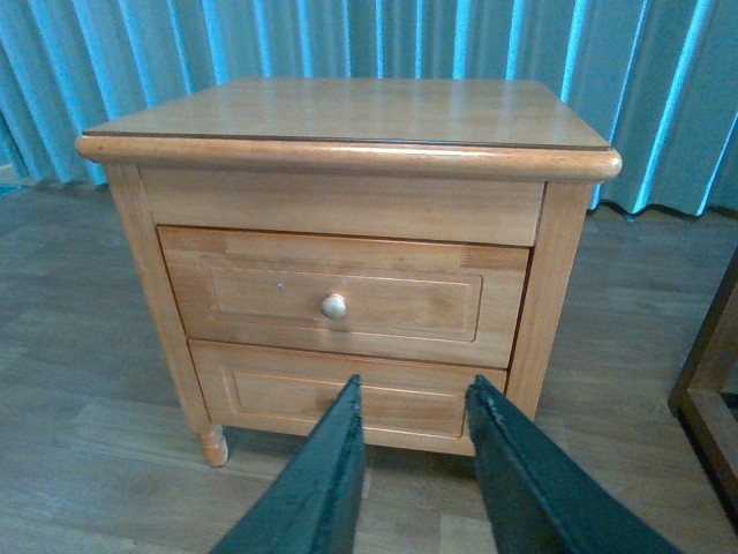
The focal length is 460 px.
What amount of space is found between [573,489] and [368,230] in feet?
1.243

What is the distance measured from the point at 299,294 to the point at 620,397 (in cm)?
62.6

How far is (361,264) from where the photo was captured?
0.456m

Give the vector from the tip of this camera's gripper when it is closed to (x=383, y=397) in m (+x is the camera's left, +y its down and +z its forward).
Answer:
(-0.009, 0.115, 0.447)

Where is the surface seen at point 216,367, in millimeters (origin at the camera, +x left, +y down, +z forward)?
(191, 106, 569)

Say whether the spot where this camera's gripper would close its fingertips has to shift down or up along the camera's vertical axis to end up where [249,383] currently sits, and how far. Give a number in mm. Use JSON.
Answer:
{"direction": "down", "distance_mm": 104}

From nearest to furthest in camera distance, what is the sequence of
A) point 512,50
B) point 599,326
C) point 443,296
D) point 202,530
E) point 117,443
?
1. point 443,296
2. point 202,530
3. point 117,443
4. point 599,326
5. point 512,50

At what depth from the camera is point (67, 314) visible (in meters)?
1.047

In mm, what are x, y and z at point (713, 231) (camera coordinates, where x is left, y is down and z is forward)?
(-1017, -151, 1345)

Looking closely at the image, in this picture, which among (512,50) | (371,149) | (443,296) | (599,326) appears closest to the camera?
(371,149)

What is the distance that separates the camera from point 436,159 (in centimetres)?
37.8

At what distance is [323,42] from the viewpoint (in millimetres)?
1353

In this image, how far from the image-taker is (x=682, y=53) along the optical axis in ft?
3.909

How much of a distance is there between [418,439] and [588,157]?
0.383 meters

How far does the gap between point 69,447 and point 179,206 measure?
0.529 meters

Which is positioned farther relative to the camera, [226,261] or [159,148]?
[226,261]

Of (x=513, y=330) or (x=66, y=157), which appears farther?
(x=66, y=157)

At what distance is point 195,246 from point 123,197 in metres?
0.083

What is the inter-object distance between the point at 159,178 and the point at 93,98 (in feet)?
4.854

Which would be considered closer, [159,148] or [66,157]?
[159,148]

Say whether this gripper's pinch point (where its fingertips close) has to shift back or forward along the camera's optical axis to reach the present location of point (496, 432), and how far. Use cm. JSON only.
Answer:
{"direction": "back", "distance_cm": 2.2}

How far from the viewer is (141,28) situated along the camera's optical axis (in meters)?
1.431

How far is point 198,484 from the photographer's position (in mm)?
671

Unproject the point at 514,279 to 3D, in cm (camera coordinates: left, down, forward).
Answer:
(-13.9, -0.3, 43.8)

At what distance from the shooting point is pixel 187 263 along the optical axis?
49.1 cm

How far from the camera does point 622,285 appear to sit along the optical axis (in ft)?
3.608

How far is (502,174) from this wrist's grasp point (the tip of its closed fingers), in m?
0.314
